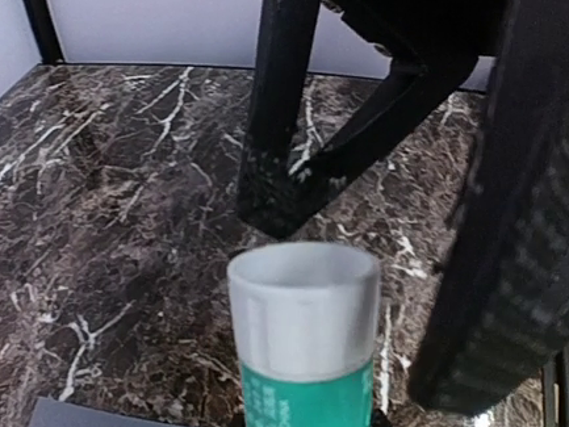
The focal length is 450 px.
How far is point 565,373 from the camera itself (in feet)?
0.873

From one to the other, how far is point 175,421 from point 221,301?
3.84 inches

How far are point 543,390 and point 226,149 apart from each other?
36.2 cm

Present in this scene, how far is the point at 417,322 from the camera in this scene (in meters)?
0.311

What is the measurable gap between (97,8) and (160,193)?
1.383 feet

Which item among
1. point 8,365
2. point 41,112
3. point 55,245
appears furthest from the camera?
point 41,112

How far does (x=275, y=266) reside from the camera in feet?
0.224

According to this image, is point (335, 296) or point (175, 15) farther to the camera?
point (175, 15)

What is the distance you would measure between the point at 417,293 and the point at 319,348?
0.285 m

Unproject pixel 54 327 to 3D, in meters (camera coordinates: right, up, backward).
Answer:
(-0.183, -0.092, -0.321)

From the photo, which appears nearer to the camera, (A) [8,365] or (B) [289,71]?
(B) [289,71]

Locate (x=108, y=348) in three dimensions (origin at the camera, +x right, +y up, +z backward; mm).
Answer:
(-131, -101, -309)

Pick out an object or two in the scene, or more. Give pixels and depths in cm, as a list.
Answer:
- glue stick (304, 386): 6.4 cm

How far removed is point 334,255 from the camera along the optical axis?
71 millimetres

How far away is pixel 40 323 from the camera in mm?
323

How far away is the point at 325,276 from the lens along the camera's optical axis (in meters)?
0.064

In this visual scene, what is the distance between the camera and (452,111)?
483mm

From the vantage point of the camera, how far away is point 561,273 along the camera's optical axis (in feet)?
0.166
